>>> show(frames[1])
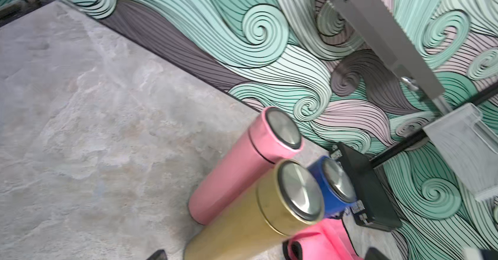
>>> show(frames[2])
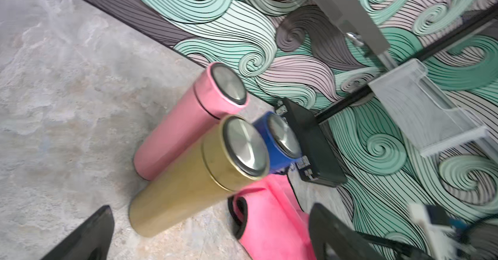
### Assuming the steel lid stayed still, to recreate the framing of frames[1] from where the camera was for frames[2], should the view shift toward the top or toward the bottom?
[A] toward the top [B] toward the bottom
[A] toward the top

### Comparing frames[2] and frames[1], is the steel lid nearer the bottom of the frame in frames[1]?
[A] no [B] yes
[B] yes

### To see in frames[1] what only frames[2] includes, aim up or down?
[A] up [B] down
[B] down

